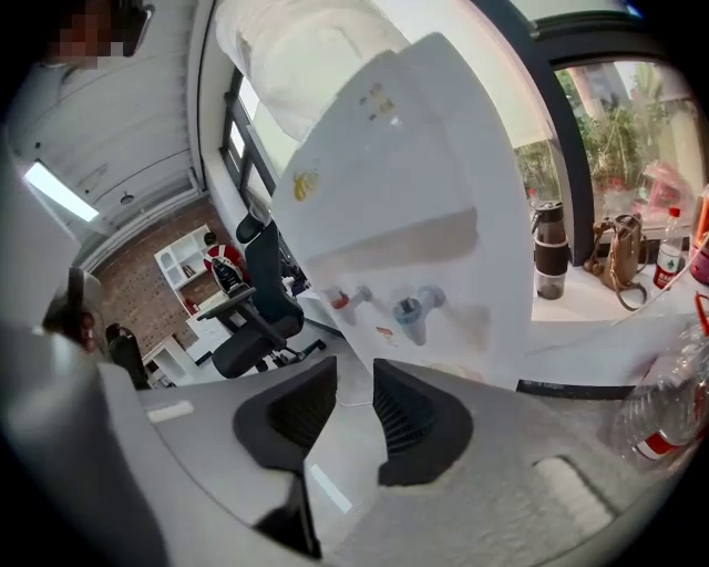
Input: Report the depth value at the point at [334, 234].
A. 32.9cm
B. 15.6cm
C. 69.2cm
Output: B
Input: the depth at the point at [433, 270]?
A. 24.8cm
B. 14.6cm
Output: B
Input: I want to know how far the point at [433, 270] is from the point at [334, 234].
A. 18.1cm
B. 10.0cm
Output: B
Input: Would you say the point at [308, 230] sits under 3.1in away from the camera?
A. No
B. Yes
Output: A
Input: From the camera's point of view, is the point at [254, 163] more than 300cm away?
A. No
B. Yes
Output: A
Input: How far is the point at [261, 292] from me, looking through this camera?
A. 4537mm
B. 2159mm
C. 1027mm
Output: C
